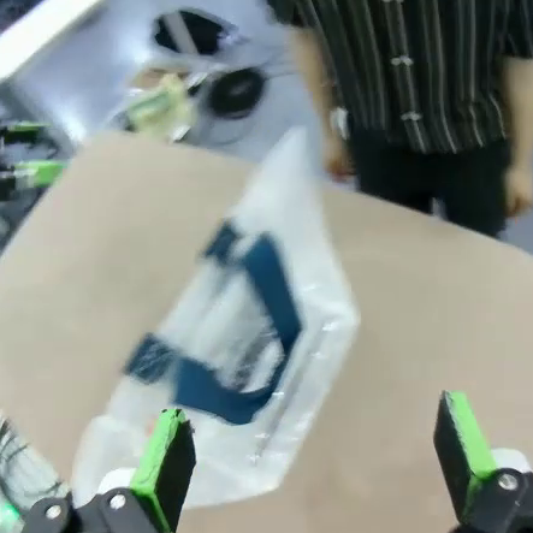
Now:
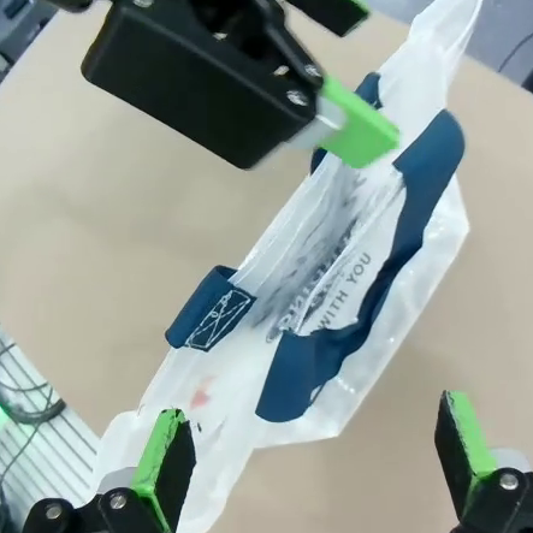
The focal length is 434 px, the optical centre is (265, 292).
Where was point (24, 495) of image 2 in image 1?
out of view
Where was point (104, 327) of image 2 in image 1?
[92, 429]
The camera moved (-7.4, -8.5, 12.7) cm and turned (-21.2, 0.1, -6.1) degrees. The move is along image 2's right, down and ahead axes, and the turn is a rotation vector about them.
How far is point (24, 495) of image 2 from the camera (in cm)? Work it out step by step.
Match in image 1: out of view, so can't triangulate
Depth ≈ 52.4 cm
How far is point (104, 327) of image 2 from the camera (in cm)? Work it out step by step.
Match in image 1: (92, 429)
Lens distortion: too large to triangulate
Depth ≈ 44.6 cm
